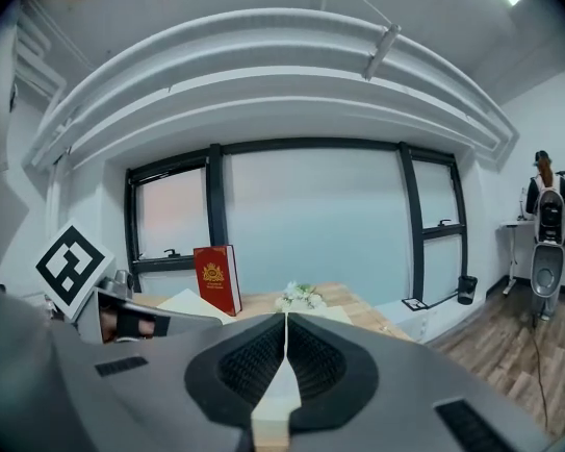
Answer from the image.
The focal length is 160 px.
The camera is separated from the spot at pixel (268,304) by sixty-two centimetres.
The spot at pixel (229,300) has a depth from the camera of fifty-three centimetres.
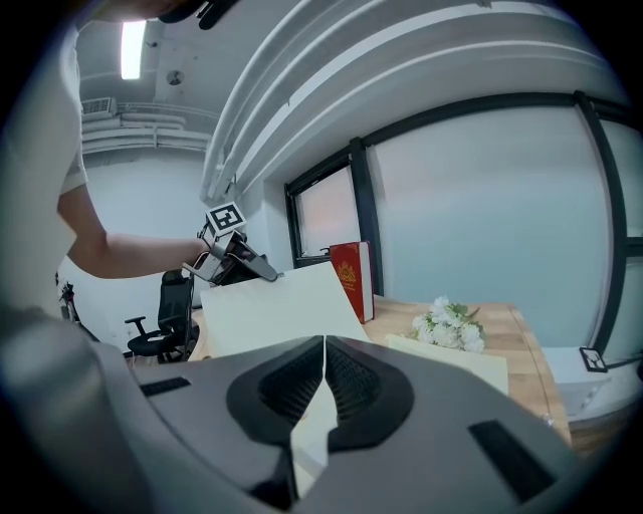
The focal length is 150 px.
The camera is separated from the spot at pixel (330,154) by one hundred ten centimetres.
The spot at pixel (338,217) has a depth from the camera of one hundred twenty-four centimetres.
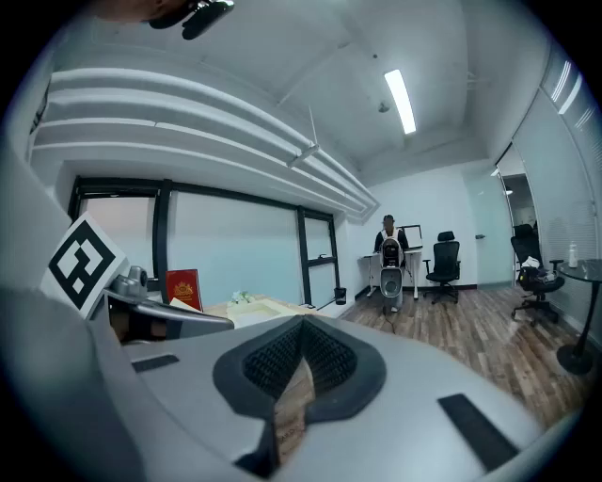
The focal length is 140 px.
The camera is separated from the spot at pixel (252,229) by one hundred fifty-eight centimetres.
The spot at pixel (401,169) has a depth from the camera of two hundred fifty-four centimetres.
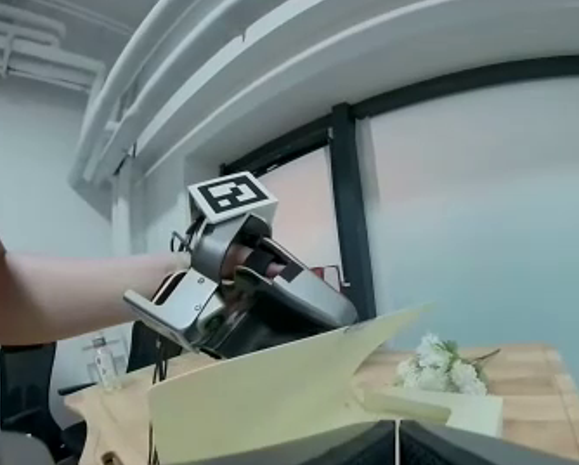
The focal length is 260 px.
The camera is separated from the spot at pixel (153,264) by twenty-five centimetres.
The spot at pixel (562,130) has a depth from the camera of sixty-three centimetres.
